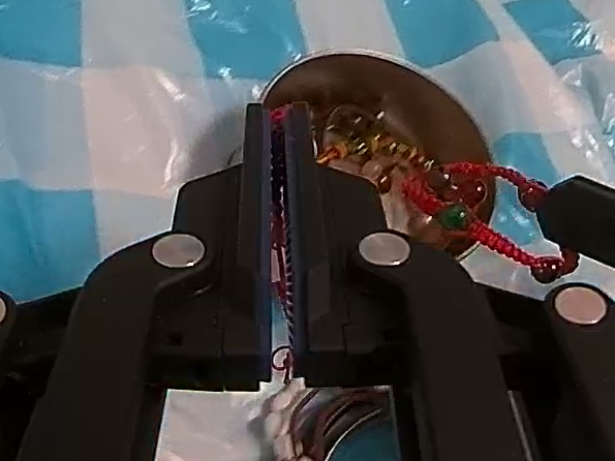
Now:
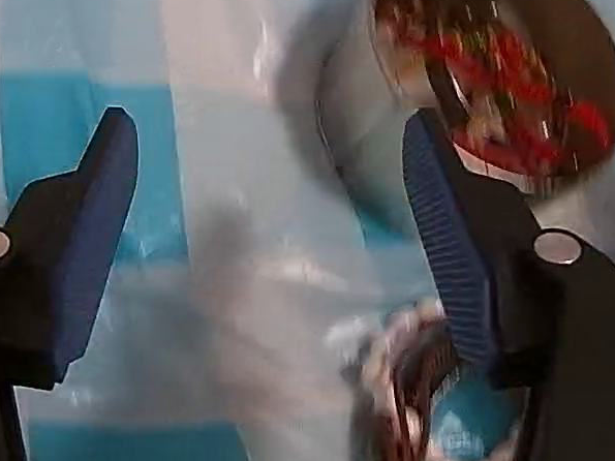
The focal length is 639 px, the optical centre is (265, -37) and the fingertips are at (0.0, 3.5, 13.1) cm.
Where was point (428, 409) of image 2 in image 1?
[323, 456]
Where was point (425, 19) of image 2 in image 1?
[316, 125]
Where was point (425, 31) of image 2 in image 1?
[315, 136]
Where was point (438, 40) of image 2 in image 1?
[325, 145]
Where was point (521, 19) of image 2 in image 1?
[406, 122]
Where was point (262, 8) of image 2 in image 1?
[171, 122]
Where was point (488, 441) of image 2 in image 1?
out of view
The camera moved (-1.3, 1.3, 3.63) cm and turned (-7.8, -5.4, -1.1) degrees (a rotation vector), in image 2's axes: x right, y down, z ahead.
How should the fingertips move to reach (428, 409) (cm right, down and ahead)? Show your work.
In image 1: (323, 456)
Lens distortion: too large to triangulate
Depth ≈ 13.9 cm
Right of the camera ≈ 4.4 cm
Down from the camera ≈ 12.2 cm
From the fingertips = (right, down, depth) - fingertips = (4.4, 12.2, 13.9) - (0.0, 3.5, 13.1) = (4.4, 8.7, 0.8) cm
Between the fingers? no
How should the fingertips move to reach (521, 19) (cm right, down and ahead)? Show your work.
In image 1: (406, 122)
Lens distortion: too large to triangulate
Depth ≈ 23.0 cm
Right of the camera ≈ 9.8 cm
Down from the camera ≈ 2.1 cm
From the fingertips = (right, down, depth) - fingertips = (9.8, 2.1, 23.0) - (0.0, 3.5, 13.1) = (9.8, -1.4, 9.9) cm
Between the fingers? no
